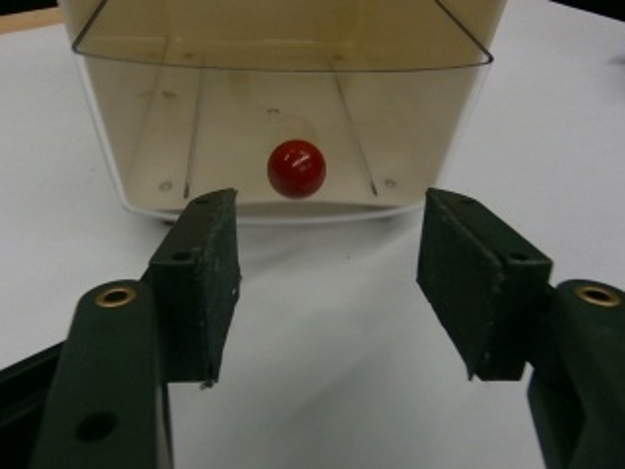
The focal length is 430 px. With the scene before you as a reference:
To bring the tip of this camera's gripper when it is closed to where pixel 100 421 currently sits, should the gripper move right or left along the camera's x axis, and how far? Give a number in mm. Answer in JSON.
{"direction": "left", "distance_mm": 32}

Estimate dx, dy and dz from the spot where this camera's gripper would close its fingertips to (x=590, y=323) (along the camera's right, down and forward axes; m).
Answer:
(0.036, 0.012, -0.046)

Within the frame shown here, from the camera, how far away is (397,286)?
171 mm

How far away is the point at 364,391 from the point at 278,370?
29mm

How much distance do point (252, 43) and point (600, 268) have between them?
0.245 meters

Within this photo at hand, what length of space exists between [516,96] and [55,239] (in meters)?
0.296

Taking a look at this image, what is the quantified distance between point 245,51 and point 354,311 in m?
0.207

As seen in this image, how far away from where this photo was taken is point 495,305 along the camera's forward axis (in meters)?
0.078

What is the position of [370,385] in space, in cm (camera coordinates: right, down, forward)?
(1.9, 5.0, 14.1)

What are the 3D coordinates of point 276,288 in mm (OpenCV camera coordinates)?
(-14, 21, 165)

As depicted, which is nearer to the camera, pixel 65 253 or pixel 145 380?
pixel 145 380

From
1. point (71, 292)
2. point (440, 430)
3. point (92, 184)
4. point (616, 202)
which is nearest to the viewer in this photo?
point (440, 430)

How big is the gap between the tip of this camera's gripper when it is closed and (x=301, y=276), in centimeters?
6.1

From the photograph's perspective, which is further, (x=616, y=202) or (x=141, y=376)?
(x=616, y=202)

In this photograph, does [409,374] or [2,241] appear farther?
[2,241]

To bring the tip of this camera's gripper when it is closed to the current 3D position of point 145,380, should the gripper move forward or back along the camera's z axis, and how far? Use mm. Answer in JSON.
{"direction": "back", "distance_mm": 58}

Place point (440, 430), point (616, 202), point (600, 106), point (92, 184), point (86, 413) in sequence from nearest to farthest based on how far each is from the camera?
point (86, 413), point (440, 430), point (92, 184), point (616, 202), point (600, 106)

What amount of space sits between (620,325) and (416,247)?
0.400 ft

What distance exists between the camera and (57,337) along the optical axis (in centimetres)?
14.3

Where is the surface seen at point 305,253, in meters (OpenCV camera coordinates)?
(-0.003, 0.008, 0.179)

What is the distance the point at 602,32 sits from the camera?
40.7 centimetres

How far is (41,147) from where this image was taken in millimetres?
214

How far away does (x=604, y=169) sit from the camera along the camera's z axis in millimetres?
244

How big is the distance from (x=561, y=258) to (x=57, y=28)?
374mm

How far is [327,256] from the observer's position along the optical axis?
17.9 cm

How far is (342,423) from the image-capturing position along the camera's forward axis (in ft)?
0.432

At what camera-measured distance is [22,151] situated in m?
0.210
